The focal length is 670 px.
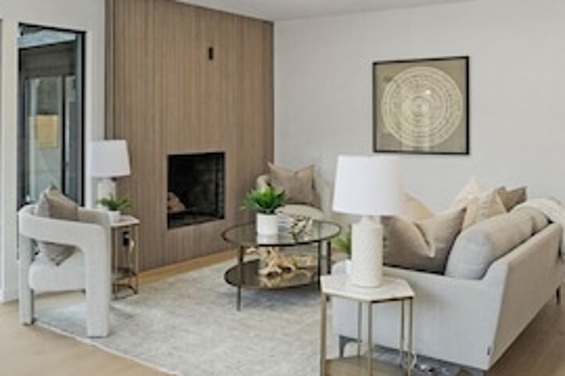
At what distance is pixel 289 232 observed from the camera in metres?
5.22

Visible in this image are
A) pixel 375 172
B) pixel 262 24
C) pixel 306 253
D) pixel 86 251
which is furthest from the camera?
pixel 262 24

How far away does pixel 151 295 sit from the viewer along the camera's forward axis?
5233mm

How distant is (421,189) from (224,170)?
6.35ft

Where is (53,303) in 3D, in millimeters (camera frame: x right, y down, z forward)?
(-1713, 873, 4862)

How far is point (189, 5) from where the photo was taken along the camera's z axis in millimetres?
6307

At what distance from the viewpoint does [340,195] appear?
3442 mm

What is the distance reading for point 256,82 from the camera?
7.47m

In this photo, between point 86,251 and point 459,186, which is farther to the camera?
point 459,186

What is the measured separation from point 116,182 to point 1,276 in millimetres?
1271

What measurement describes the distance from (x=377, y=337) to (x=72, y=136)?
116 inches

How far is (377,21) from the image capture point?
7.08m

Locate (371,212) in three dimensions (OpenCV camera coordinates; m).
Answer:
(0.39, 0.10, 3.34)

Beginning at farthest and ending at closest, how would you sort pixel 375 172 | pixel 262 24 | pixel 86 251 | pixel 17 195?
pixel 262 24 > pixel 17 195 > pixel 86 251 > pixel 375 172

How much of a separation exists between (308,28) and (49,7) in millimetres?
3332

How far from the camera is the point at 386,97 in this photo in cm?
710

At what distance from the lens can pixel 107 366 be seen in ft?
12.3

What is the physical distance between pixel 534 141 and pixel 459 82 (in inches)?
32.5

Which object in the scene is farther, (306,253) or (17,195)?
(306,253)

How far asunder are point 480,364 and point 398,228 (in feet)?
2.42

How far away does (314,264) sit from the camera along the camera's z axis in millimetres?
5667

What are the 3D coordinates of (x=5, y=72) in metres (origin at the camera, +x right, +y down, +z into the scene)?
(-2.08, -0.86, 4.67)
